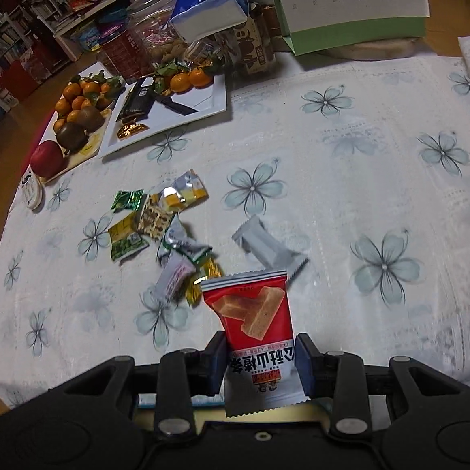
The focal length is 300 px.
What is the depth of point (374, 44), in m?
0.39
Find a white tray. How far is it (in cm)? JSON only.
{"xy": [208, 99], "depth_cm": 45.3}
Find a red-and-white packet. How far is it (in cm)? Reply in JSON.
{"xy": [251, 304], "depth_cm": 14.6}
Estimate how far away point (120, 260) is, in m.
0.36
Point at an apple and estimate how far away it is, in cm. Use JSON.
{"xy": [46, 161], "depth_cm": 46.1}
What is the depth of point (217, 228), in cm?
35.5
